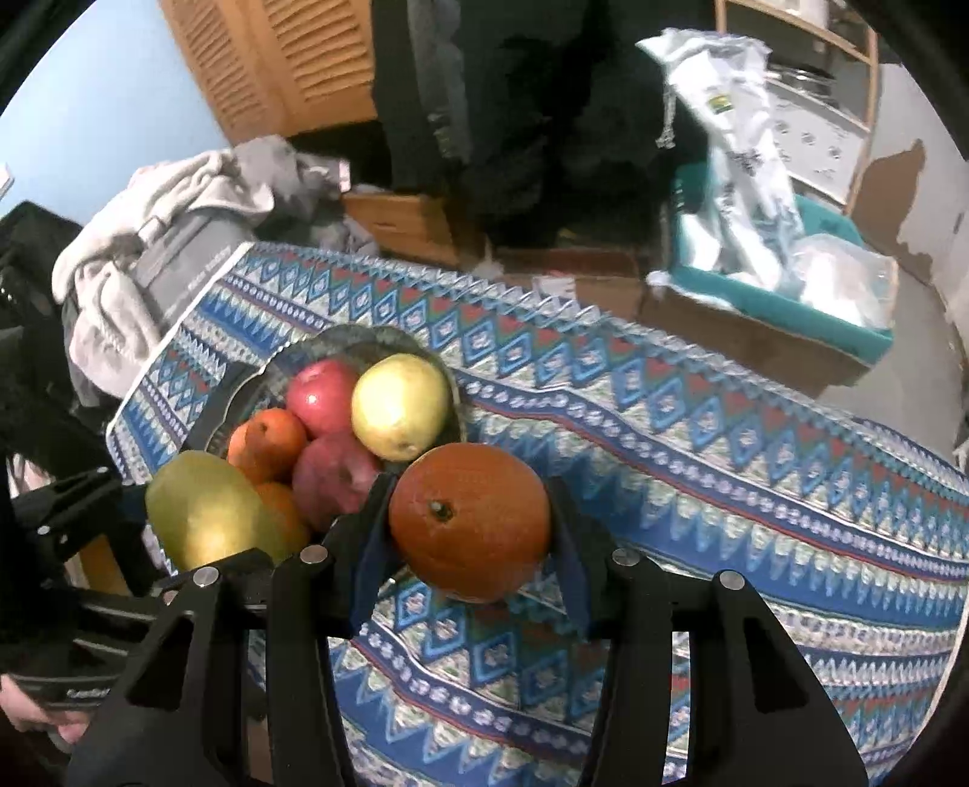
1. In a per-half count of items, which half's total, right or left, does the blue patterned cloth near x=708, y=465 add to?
Right
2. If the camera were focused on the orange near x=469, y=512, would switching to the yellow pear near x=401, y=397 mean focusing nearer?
No
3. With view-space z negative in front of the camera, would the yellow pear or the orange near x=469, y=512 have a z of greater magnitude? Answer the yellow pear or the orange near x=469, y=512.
The yellow pear
